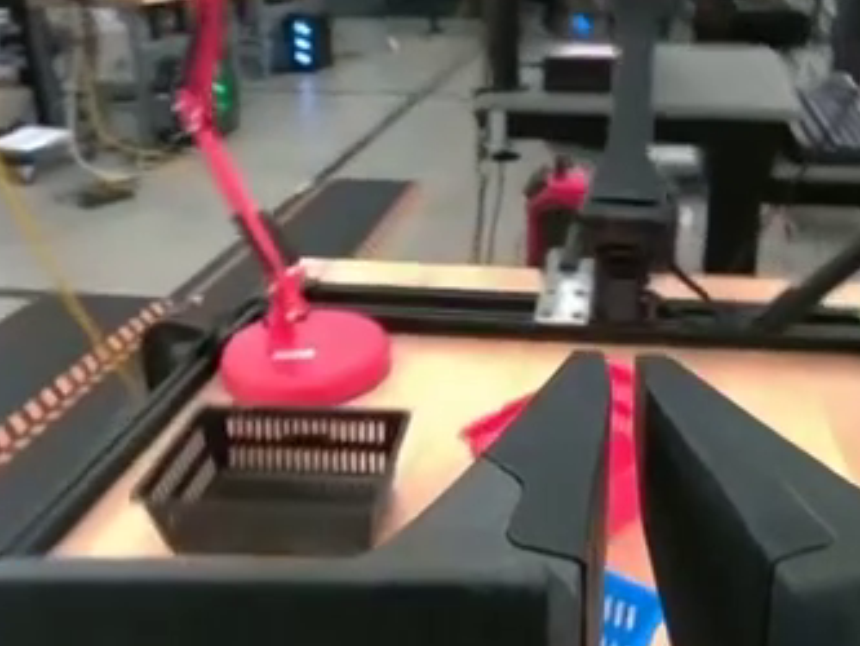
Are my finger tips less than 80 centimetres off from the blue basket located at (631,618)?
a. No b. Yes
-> b
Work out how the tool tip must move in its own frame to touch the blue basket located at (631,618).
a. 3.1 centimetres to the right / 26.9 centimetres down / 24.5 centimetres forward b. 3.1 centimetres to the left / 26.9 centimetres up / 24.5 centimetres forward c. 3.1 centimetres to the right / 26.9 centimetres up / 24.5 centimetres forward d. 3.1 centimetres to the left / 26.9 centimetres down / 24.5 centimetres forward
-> a
